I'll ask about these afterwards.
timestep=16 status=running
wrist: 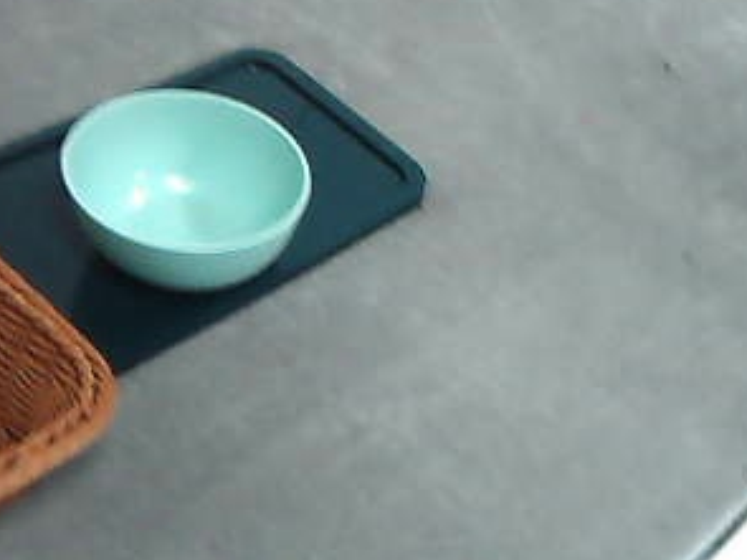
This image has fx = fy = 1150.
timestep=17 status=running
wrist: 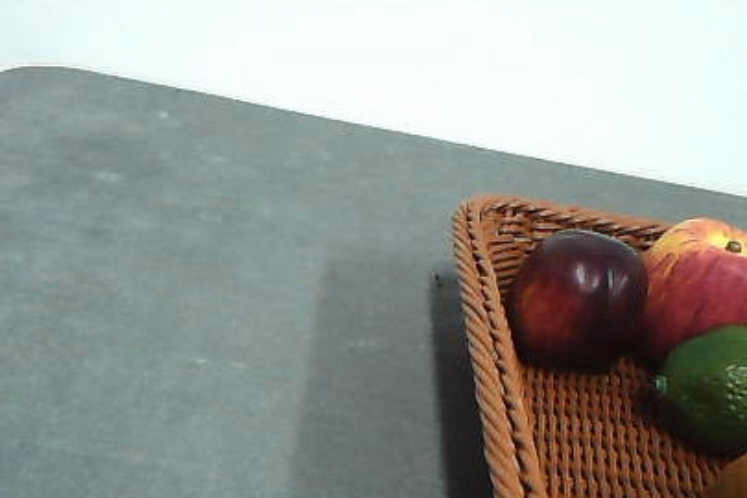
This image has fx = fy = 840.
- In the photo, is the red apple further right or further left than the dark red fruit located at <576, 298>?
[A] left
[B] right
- [B] right
